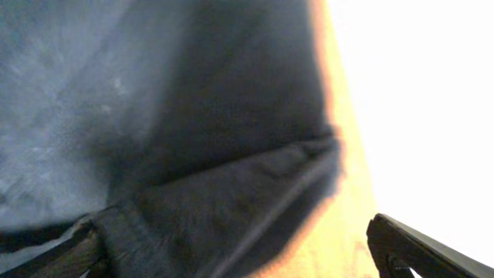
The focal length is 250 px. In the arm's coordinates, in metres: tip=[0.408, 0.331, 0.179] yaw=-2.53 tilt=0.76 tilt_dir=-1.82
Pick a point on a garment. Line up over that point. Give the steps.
Garment: pixel (206, 65)
Where the gripper would land: (136, 173)
Gap right in the picture ≈ 0.076 m
Gap up in the picture ≈ 0.122 m
Picture right, in the arm's axes = (cos(yaw), sin(yaw)) = (cos(-2.53), sin(-2.53)) = (-0.819, -0.574)
Picture up, in the arm's axes = (-sin(yaw), cos(yaw)) = (0.574, -0.819)
Move = gap right * picture right + gap up * picture up = 0.076 * (-0.819, -0.574) + 0.122 * (0.574, -0.819) = (0.008, -0.144) m
Goal = tip + move = (0.408, 0.331) + (0.008, -0.144) = (0.416, 0.187) m
Length of the move = sqrt(0.008^2 + (-0.144)^2) = 0.144 m
Lined up to begin with (within 0.02 m)? 0.144 >= 0.02, so no
